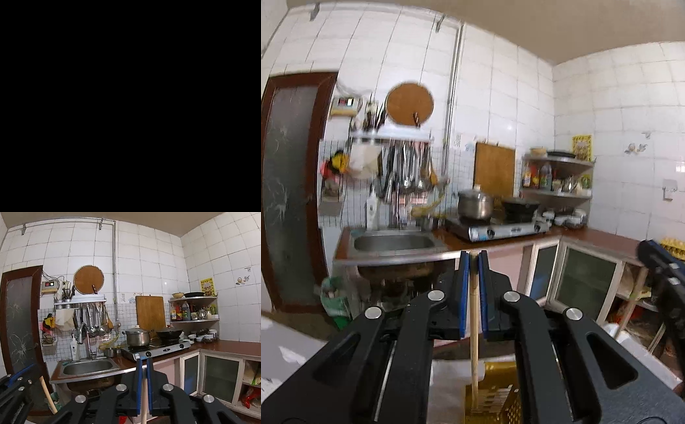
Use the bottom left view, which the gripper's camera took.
| the hanging utensil rack at (92, 317) depth (feet) | 5 |
| the pot at (139, 336) depth estimate (feet) | 4 |
| the spot at pixel (54, 275) range from camera (feet) | 4 |
| the wok at (168, 334) distance from viewpoint (feet) | 5 |
| the pot at (139, 336) → the spot at pixel (30, 312) length (feet) | 4 |
| the steel sink at (88, 366) range from camera (feet) | 4 |
